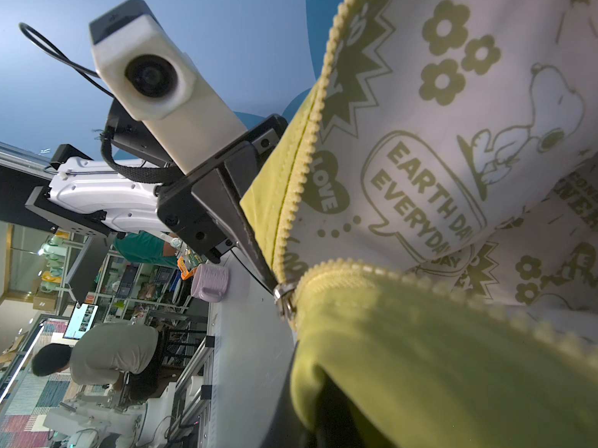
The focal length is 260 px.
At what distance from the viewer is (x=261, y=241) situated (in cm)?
11.0

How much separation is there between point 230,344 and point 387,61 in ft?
2.283

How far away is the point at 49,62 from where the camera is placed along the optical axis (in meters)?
0.493

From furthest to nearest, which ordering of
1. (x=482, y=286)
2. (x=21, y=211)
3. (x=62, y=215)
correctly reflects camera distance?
(x=21, y=211), (x=62, y=215), (x=482, y=286)

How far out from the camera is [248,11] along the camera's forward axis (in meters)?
0.485

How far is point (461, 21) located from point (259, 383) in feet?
1.797

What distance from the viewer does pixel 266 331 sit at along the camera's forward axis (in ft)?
1.745

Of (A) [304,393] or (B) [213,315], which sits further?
(B) [213,315]

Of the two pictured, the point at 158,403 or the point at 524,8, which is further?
the point at 158,403

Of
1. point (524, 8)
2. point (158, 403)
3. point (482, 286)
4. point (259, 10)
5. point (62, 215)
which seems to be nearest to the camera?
point (524, 8)

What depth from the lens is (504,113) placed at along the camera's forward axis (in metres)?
0.096

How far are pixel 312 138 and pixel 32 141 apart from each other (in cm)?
82.6

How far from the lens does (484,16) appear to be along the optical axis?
82 millimetres

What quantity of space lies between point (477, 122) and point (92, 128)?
2.495ft

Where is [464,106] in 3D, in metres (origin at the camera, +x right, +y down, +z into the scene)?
(0.063, -0.042, 0.094)

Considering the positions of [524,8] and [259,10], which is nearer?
[524,8]

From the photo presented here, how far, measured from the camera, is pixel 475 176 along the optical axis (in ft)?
0.345

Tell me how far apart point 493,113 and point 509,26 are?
28mm

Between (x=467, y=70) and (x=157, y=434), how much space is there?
42.68 inches

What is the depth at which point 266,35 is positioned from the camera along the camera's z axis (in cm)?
51.8

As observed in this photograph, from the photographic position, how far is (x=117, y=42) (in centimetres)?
10.2

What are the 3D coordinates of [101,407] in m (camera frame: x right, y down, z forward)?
(-0.605, 0.522, 0.854)

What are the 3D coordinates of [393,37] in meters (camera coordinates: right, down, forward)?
(0.031, -0.057, 0.079)
